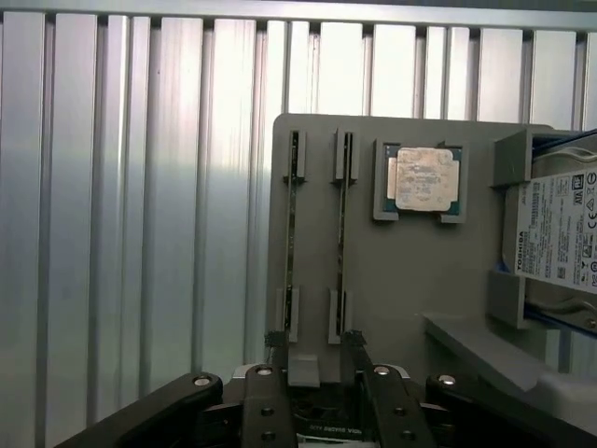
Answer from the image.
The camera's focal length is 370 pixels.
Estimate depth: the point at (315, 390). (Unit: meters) about 0.232 m
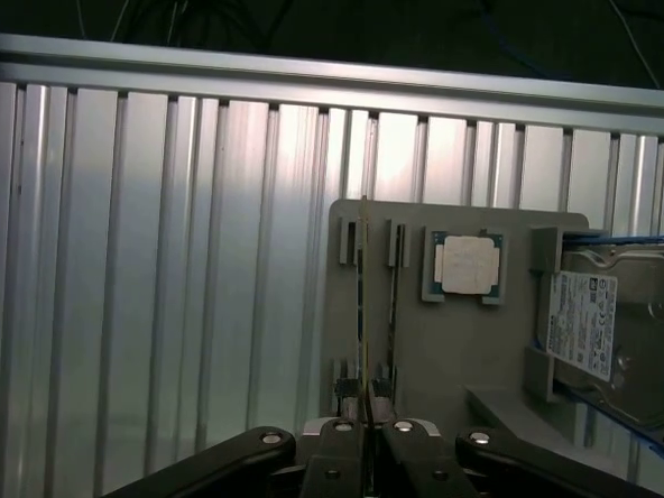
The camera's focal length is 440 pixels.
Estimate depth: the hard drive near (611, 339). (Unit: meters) about 0.252 m
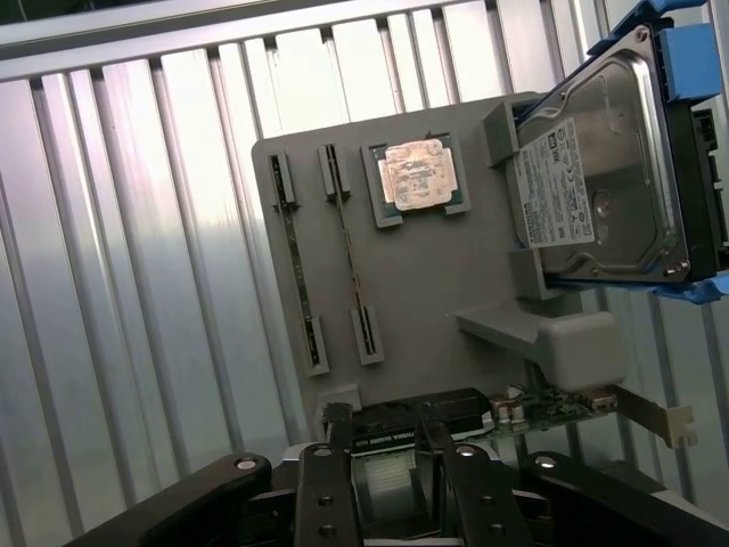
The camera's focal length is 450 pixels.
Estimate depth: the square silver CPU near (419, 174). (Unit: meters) about 0.295 m
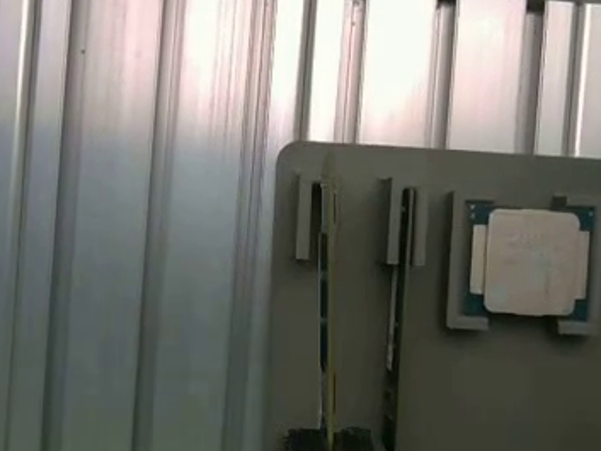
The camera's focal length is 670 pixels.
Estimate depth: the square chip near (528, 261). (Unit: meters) about 0.277 m
